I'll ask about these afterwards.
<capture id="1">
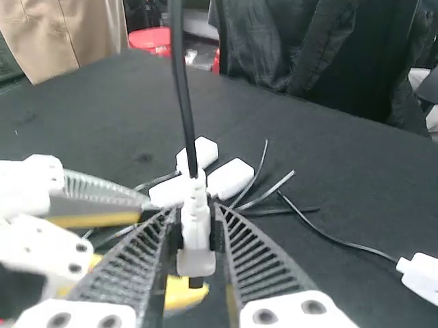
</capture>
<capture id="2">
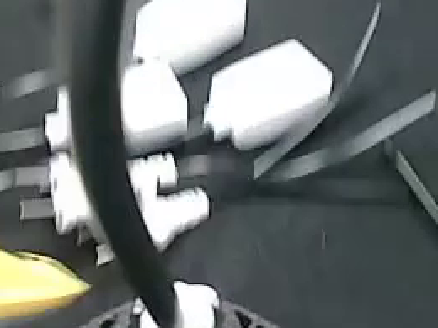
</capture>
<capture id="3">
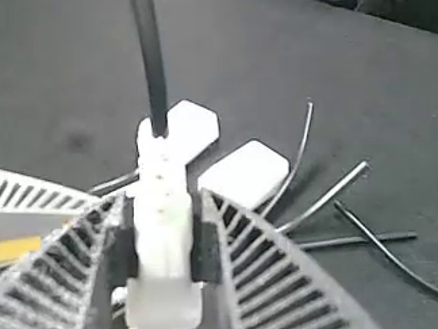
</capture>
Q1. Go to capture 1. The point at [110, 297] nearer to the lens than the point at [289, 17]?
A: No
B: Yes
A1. B

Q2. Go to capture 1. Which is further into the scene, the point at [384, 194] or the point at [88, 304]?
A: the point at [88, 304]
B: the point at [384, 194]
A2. B

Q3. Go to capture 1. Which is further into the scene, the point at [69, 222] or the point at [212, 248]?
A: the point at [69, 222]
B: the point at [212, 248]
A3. A

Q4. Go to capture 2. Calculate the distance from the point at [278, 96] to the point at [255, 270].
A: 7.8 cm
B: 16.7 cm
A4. A

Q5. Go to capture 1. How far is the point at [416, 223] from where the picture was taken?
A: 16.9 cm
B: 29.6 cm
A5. B

